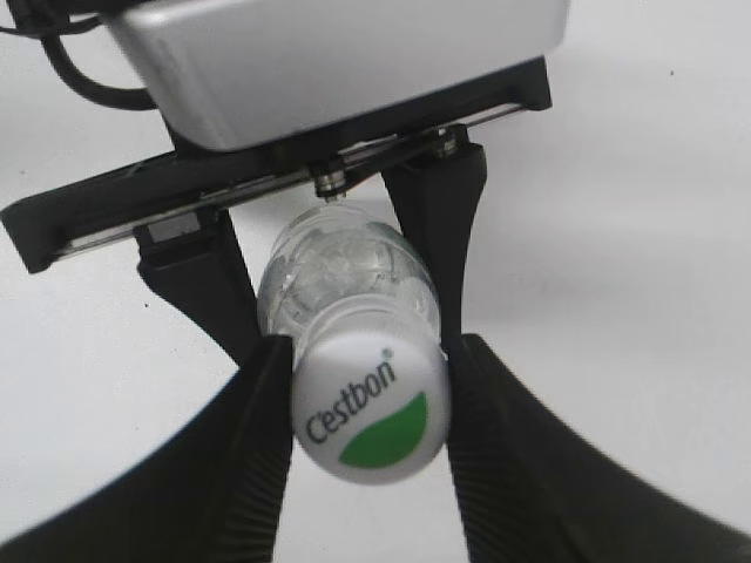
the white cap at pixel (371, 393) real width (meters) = 0.03
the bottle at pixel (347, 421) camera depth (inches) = 4
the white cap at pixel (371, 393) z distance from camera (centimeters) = 10
